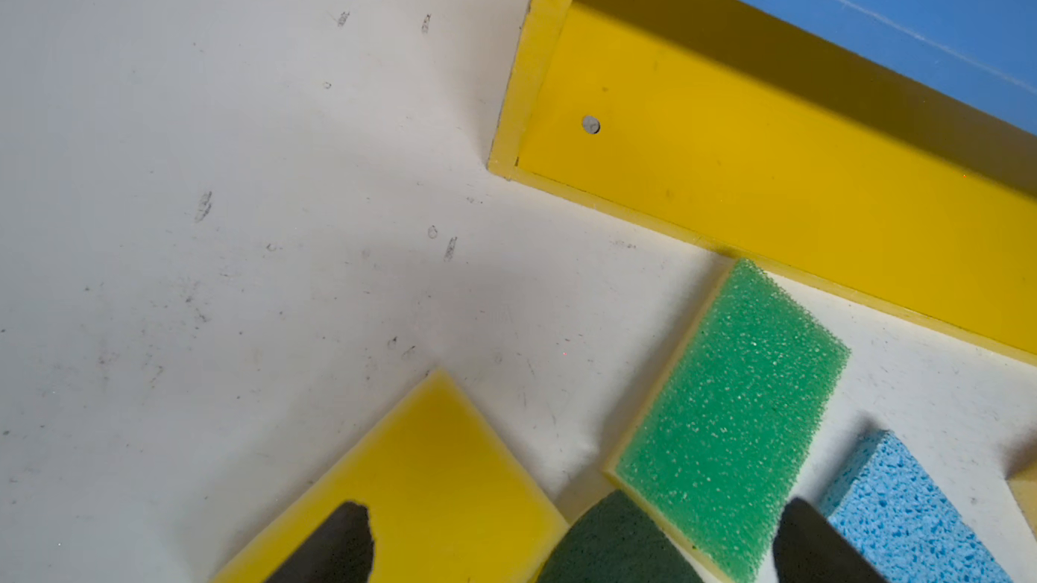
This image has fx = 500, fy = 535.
(1) Suppose a hand passes sideways just in front of the lens, blocking the yellow sponge at (465, 527) later than the green sponge at (709, 458). From which side, right or left, did it enter?
Solution: Right.
(2) Suppose a gust pushed the green sponge at (709, 458) rightward in the camera's view. Would that bring it nearer to the yellow sponge at (465, 527) side to side?
Solution: No.
